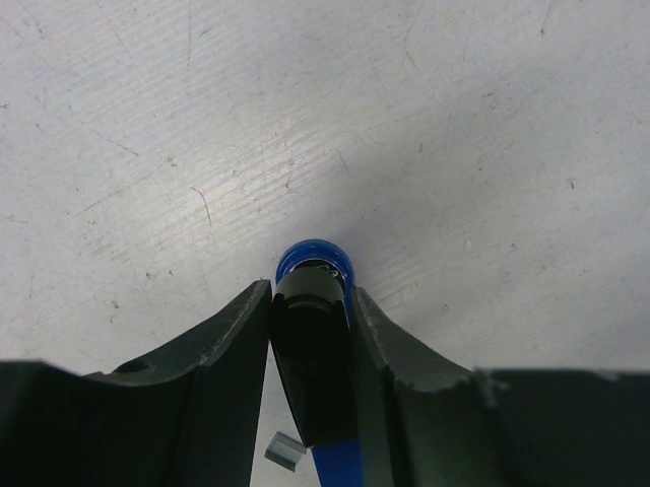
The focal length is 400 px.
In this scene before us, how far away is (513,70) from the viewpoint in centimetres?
17.4

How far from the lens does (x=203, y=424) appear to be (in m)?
0.071

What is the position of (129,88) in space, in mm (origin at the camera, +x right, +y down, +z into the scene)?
(-88, -73, 180)

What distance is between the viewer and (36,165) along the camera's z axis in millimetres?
188

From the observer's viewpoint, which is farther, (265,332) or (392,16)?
(392,16)

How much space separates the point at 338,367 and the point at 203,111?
12.7 centimetres

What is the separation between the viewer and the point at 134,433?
52 mm

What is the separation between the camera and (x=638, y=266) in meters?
0.187

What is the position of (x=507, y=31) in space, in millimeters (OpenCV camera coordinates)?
(80, -94, 171)

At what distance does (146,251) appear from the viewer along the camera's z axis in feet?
0.634

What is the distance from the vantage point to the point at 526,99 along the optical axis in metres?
0.176

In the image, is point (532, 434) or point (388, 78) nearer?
point (532, 434)

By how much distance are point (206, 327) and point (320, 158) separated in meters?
0.107

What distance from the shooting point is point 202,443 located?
0.233 ft

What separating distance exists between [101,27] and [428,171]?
0.527ft

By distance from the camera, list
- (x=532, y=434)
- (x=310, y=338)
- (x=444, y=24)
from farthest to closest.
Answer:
(x=444, y=24) → (x=310, y=338) → (x=532, y=434)

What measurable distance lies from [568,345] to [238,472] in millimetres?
172
